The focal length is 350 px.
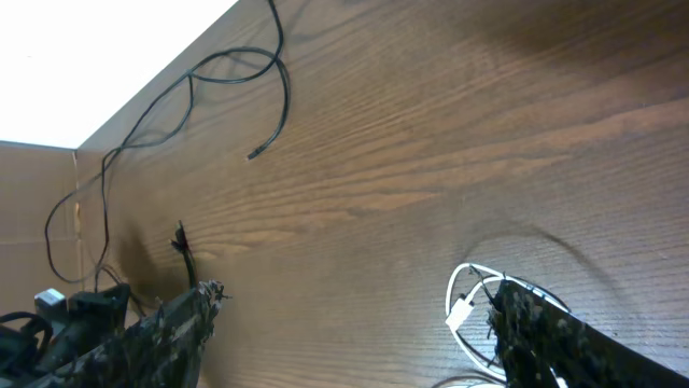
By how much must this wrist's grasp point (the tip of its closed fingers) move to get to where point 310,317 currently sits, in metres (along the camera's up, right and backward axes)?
(-0.110, -0.035, -0.310)

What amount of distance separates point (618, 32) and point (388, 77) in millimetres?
186

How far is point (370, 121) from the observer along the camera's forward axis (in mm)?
367

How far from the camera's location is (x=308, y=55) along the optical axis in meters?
0.420

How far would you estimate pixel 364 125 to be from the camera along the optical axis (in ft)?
1.217

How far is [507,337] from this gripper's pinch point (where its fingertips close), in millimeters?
45

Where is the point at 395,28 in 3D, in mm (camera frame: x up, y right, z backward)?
(166, 55, -353)

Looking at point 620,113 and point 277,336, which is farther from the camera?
point 277,336

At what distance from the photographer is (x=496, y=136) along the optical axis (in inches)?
11.56

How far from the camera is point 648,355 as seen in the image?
233mm

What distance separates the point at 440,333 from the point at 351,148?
0.203 meters

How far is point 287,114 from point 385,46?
0.147 m

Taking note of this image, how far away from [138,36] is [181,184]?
0.786ft

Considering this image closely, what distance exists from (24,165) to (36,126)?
0.106m

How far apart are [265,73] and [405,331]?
1.170ft

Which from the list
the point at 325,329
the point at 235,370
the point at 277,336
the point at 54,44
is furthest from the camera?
the point at 54,44

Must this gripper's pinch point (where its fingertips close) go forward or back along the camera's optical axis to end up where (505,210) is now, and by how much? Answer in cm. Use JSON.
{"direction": "forward", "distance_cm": 19.4}

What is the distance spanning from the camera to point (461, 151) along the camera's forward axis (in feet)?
1.019

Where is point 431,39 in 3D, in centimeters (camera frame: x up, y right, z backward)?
(14.5, 8.6, -33.0)

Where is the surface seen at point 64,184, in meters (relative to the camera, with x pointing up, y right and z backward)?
(0.017, -0.662, -0.827)

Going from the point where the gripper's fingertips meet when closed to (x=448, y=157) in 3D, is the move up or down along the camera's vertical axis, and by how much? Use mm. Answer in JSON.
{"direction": "up", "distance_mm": 66}

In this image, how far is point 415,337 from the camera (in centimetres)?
33.0

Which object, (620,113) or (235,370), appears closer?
(620,113)

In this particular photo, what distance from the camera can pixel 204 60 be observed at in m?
0.547

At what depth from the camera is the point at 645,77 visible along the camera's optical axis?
0.239m

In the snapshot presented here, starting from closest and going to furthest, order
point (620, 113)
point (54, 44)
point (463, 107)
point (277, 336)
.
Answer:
1. point (620, 113)
2. point (463, 107)
3. point (277, 336)
4. point (54, 44)

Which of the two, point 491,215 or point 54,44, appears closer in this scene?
point 491,215
